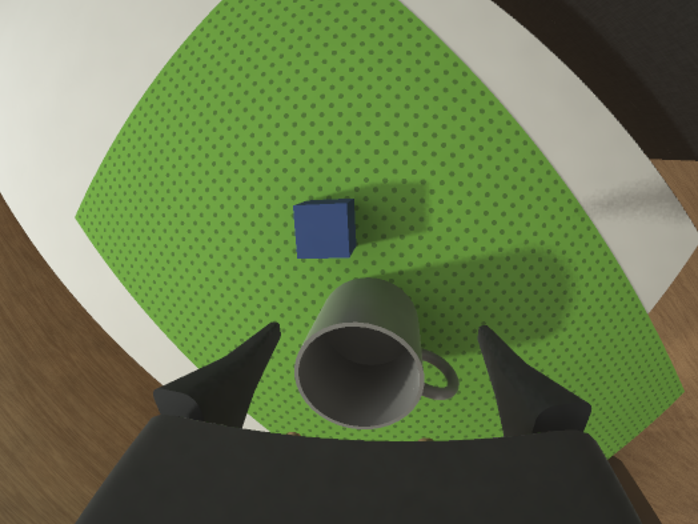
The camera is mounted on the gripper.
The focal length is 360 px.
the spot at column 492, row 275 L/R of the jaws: right
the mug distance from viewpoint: 12.6 in
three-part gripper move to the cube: left by 1.7 in, then up by 1.1 in, then forward by 4.1 in
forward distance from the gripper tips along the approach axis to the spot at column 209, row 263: 5.6 in
